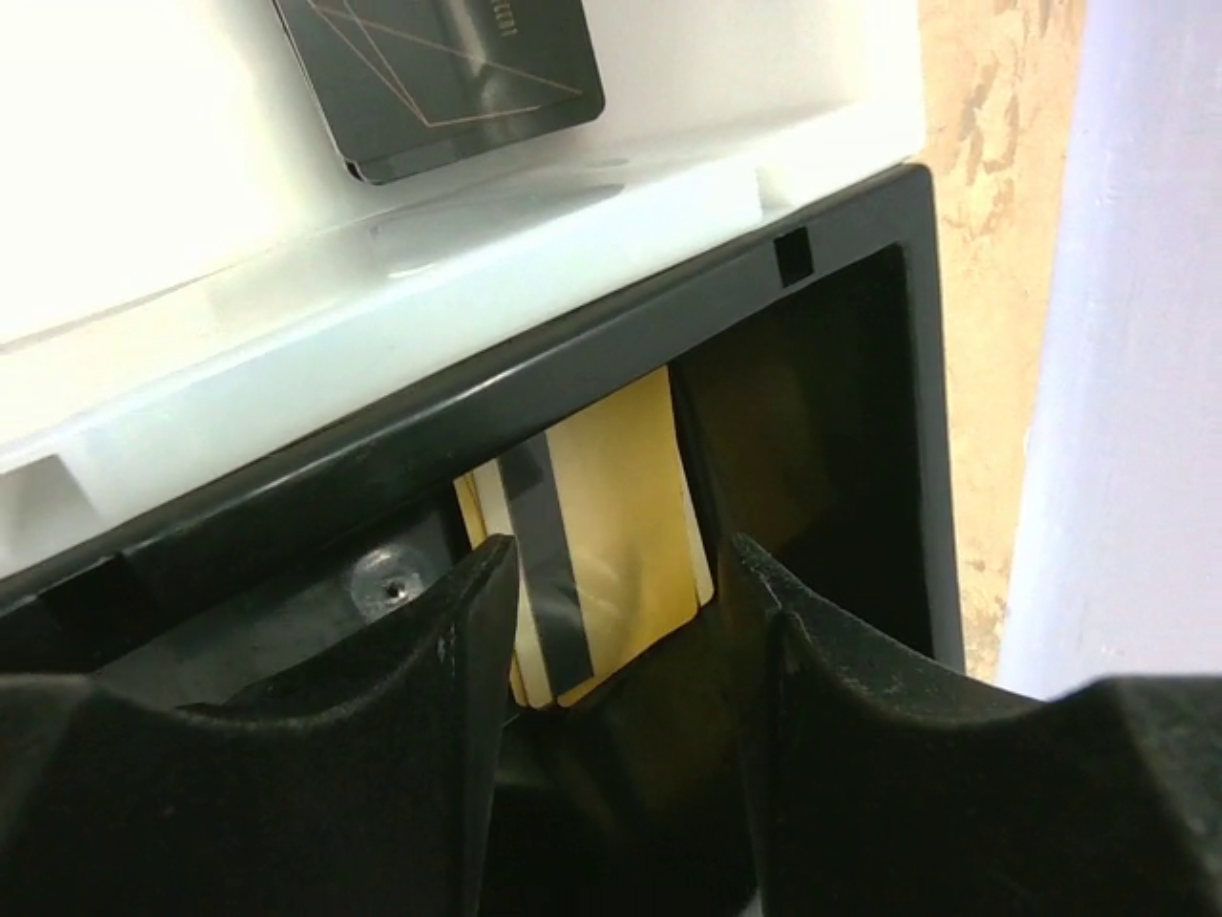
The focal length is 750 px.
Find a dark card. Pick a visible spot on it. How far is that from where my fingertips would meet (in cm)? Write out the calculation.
Where the fingertips would meet: pixel (617, 548), depth ≈ 15.0 cm
Dark card: pixel (426, 85), depth ≈ 13.4 cm
Ahead = object depth - fingertip depth = 13.4 - 15.0 = -1.6 cm
Right of the fingertips ≈ -3.4 cm
Down from the fingertips ≈ -8.5 cm
Straight-line distance = √(ahead² + right² + down²) = √((-1.6)² + (-3.4)² + (-8.5)²) = 9.3 cm
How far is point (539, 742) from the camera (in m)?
0.184
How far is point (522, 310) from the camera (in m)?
0.084
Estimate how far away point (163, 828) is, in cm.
4.2
